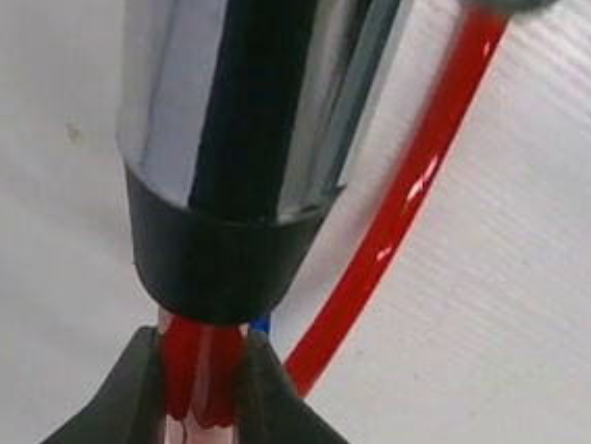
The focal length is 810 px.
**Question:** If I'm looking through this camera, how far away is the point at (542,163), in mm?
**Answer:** 280 mm.

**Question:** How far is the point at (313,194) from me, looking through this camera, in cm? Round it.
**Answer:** 7 cm.

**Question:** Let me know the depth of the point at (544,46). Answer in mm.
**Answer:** 268 mm.

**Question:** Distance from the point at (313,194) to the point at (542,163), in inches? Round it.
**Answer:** 9 in.

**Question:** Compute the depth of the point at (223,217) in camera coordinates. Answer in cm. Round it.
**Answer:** 7 cm.

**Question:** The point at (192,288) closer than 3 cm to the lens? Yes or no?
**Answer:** No.

